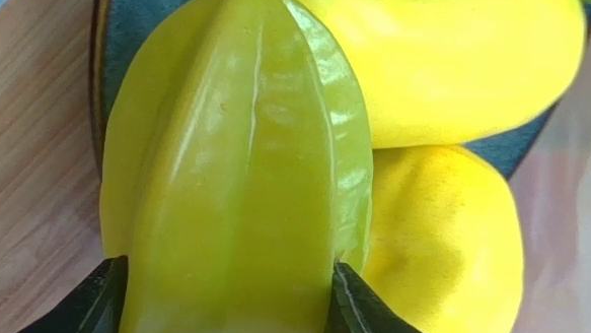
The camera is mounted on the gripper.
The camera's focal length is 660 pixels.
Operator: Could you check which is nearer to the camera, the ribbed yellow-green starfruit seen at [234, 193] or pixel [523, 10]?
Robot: the ribbed yellow-green starfruit seen at [234, 193]
